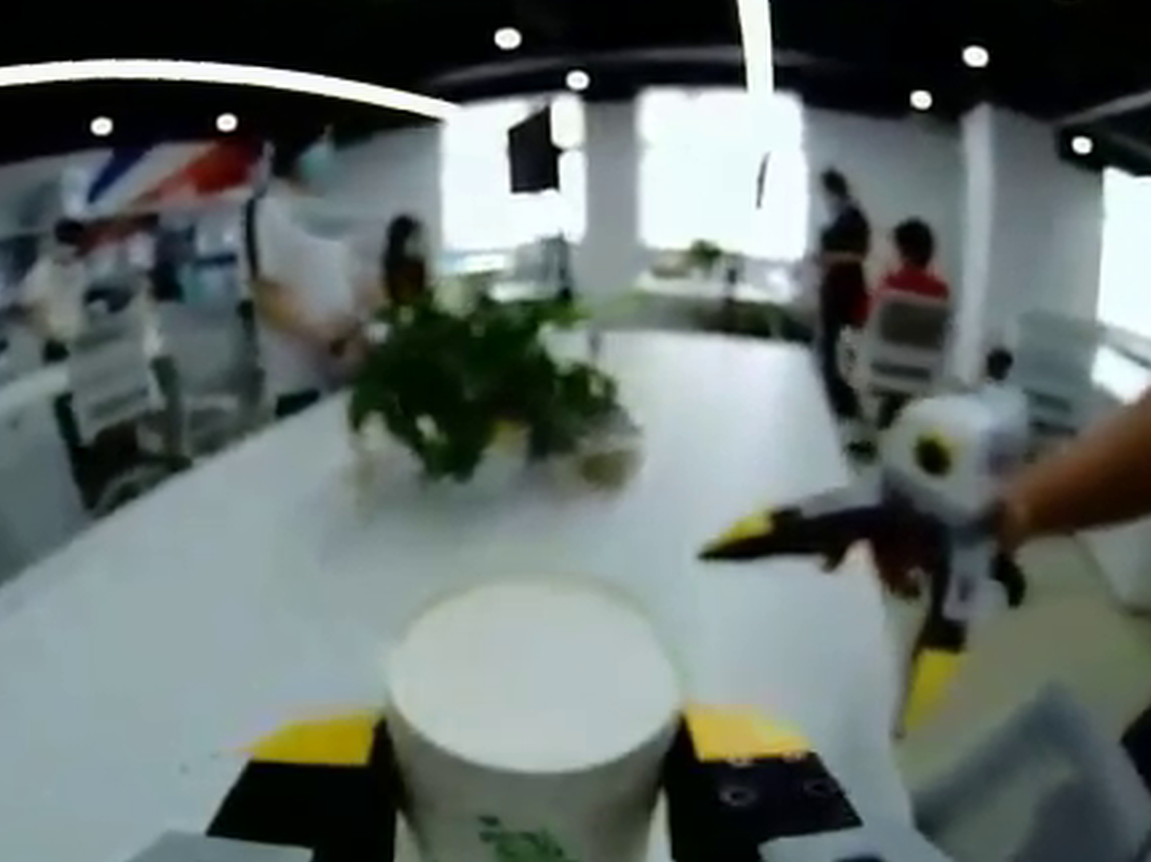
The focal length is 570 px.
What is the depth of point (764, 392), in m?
1.302
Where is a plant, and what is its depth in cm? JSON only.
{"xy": [453, 378], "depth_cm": 70.8}
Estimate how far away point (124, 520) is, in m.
0.831
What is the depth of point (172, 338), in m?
2.468
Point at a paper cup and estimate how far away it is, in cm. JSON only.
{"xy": [531, 692], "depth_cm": 8.5}
